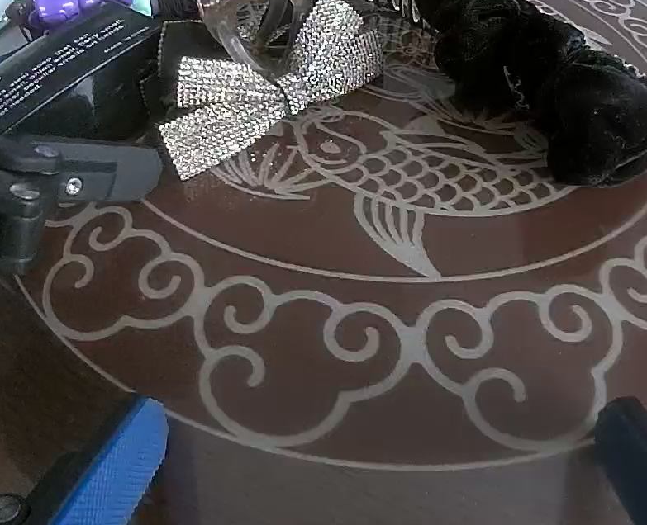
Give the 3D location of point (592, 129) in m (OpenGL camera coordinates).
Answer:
(0.073, 0.037, -0.123)

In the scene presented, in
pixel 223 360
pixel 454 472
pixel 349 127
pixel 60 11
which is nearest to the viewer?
pixel 454 472

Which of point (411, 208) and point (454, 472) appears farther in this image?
point (411, 208)

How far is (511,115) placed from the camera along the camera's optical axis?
178 millimetres

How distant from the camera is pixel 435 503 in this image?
10.5cm

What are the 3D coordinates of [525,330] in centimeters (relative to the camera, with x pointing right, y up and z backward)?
(5.3, -1.8, -12.8)

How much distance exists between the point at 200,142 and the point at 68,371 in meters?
0.09

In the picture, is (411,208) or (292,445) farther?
(411,208)

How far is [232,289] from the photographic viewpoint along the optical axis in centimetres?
14.4

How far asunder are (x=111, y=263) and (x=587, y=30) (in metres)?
0.24

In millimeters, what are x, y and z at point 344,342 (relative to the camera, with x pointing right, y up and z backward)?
(5, -21, -131)

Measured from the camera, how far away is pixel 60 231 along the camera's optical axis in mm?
164

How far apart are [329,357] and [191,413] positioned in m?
0.04

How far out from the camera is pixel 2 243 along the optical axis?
0.11m

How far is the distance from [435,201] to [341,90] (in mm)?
63

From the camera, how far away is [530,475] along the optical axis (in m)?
0.11

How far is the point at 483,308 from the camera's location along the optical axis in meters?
0.13

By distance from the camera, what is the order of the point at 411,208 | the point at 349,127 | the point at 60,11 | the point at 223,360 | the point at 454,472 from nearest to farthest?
the point at 454,472, the point at 223,360, the point at 411,208, the point at 349,127, the point at 60,11

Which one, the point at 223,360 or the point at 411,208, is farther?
the point at 411,208

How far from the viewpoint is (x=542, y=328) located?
0.13 meters

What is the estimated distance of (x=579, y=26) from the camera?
218 millimetres

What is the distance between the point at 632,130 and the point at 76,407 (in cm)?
17.1

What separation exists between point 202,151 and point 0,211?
0.07m
